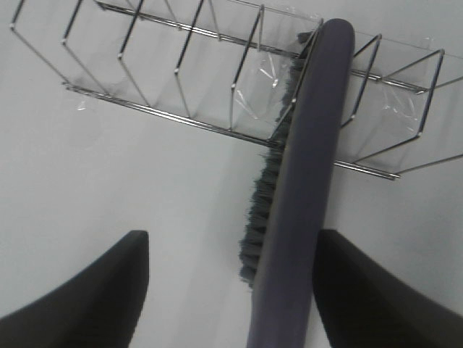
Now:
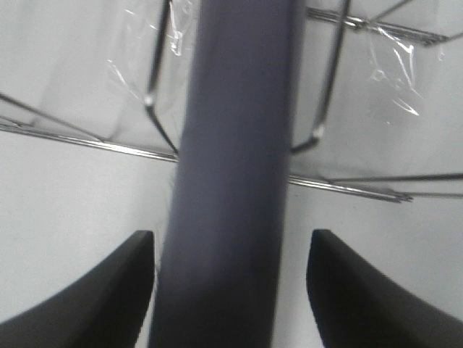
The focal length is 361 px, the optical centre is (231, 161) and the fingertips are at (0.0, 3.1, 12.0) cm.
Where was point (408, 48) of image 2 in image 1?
[406, 94]
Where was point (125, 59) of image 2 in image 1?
[246, 87]
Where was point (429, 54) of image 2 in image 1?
[417, 98]
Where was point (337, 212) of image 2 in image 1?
[357, 183]
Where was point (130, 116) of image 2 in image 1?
[244, 119]
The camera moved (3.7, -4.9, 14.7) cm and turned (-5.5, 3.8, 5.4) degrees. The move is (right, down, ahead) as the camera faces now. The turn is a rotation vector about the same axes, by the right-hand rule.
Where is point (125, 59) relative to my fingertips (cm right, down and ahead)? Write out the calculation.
Match in image 1: (246, 87)
Lens distortion: small
Corrected for the turn = (246, 87) rotated by (5.5, -3.8, -5.4) degrees = (213, 50)
Disparity in x = 213 - 125 = 88 px
Pixels from centre = 213 - 231 = -18 px
Depth = (focal length · move right - pixels from centre · move ahead) / disparity = (361 · 3.7 - (-18) · 14.7) / 88 = (1335.7 - (-264.6)) / 88 = 1600.3 / 88 = 18.2 cm
Right of the camera = (x - centre x) · depth / focal length = (125 - 231) · 18.2 / 361 = -5.3 cm
Down from the camera = (y - centre y) · depth / focal length = (59 - 161) · 18.2 / 361 = -5.1 cm
Offset = (right, down, depth) - fingertips = (-5.3, -5.1, 18.2) - (0.0, 3.1, 12.0) = (-5.3, -8.2, 6.2) cm
Between the fingers? no
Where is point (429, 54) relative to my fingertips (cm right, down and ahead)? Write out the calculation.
Match in image 1: (417, 98)
Lens distortion: small
Corrected for the turn = (417, 98) rotated by (5.5, -3.8, -5.4) degrees = (383, 48)
Disparity in x = 383 - 429 = -46 px
Pixels from centre = 383 - 231 = 152 px
Depth = (focal length · move right - pixels from centre · move ahead) / disparity = (361 · 3.7 - 152 · 14.7) / (-46) = (1335.7 - 2234.4) / (-46) = -898.7 / (-46) = 19.5 cm
Right of the camera ≈ 10.5 cm
Down from the camera ≈ -5.8 cm
Offset = (right, down, depth) - fingertips = (10.5, -5.8, 19.5) - (0.0, 3.1, 12.0) = (10.5, -8.9, 7.5) cm
Between the fingers? no
